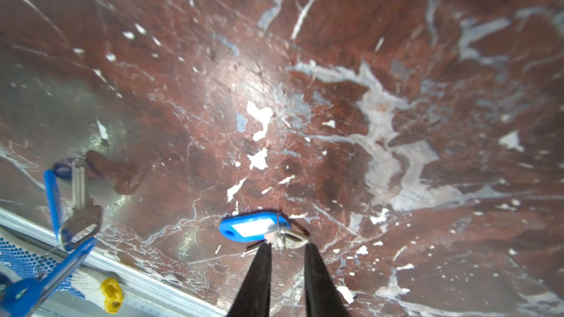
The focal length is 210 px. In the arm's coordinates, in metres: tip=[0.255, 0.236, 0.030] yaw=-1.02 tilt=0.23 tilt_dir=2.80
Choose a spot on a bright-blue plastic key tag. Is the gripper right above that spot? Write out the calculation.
Bright-blue plastic key tag: at (243, 228)
Going straight down, the gripper lands at: (295, 207)
Gap right in the image ≈ -0.031 m
Gap up in the image ≈ -0.024 m
Image right, in the arm's axes = (cos(yaw), sin(yaw)) = (cos(-1.02), sin(-1.02)) = (0.523, -0.852)
Image up, in the arm's axes = (-sin(yaw), cos(yaw)) = (0.852, 0.523)
Move = gap right × image right + gap up × image up = -0.031 × (0.523, -0.852) + (-0.024) × (0.852, 0.523) = (-0.037, 0.014) m
Target = tip + move = (0.255, 0.236) + (-0.037, 0.014) = (0.218, 0.250) m
Distance to move = √((-0.037)² + 0.014²) = 0.040 m
Lined up (within 0.02 m)? 0.040 ≥ 0.02, so no
